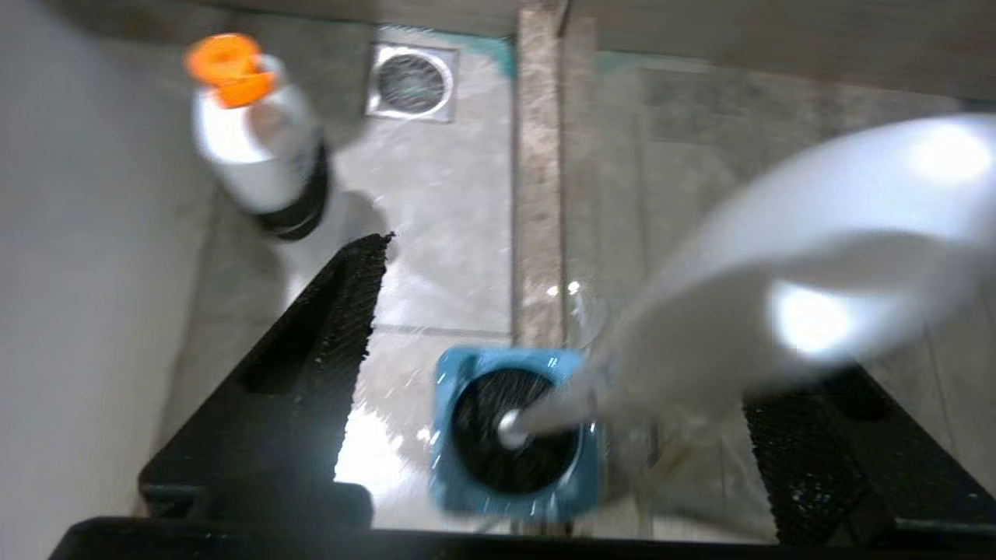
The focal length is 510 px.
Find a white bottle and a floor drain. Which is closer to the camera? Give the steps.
White bottle: at (257, 125), depth ≈ 27.3 cm
Floor drain: at (409, 96), depth ≈ 56.9 cm
Comparison: 27.3 < 56.9
Closer: white bottle
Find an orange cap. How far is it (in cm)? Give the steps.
Location: (222, 55)
Edges: (205, 82), (258, 55)
Apparent size = √((258 - 205)² + (82 - 55)²) = 59 px
Actual size ≈ 3.0 cm
Depth = focal length × actual size / apparent size = 510 × 3.0 / 59 = 25.9 cm
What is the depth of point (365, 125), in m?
0.551
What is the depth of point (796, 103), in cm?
61.8
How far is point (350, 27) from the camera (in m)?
0.589
